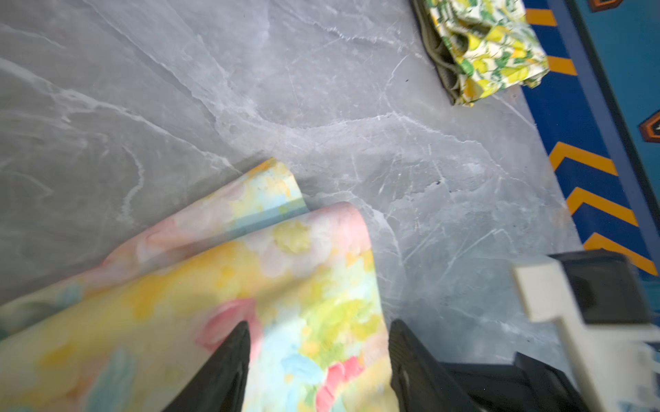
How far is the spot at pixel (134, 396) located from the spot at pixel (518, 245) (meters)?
0.387
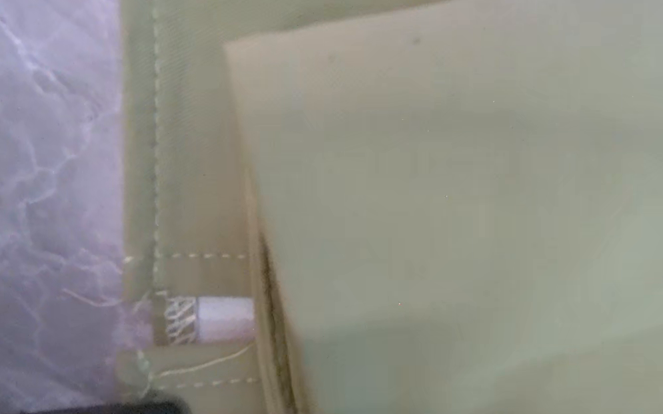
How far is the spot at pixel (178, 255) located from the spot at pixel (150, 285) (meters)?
0.009
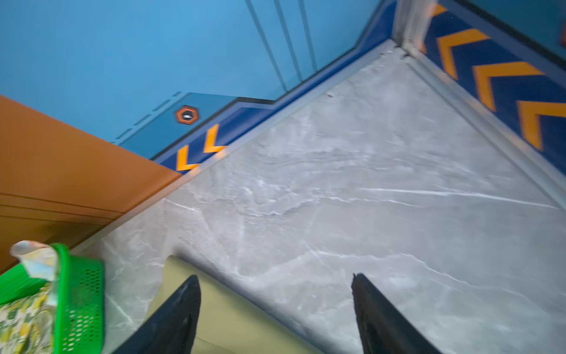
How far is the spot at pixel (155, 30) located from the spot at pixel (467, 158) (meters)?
0.476
